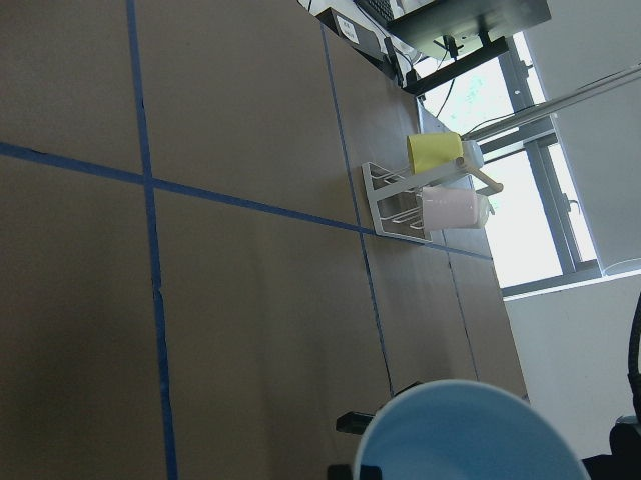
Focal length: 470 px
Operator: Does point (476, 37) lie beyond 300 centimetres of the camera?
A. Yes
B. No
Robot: B. No
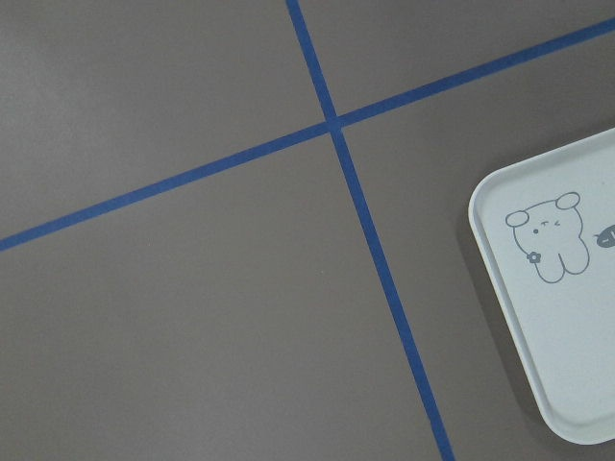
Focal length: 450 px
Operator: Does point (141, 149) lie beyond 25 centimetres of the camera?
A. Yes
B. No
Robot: A. Yes
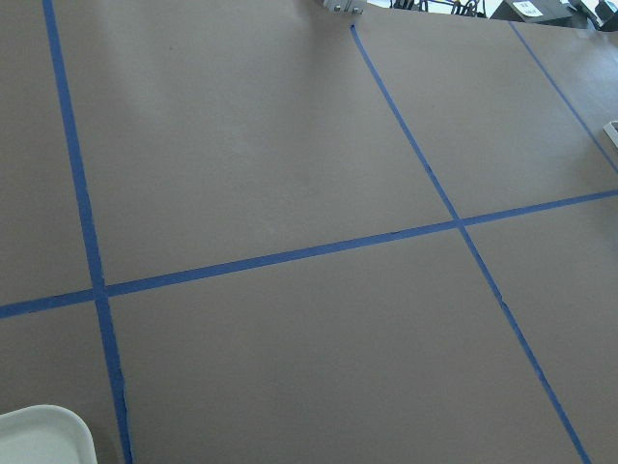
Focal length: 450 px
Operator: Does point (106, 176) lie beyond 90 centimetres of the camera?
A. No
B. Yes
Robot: A. No
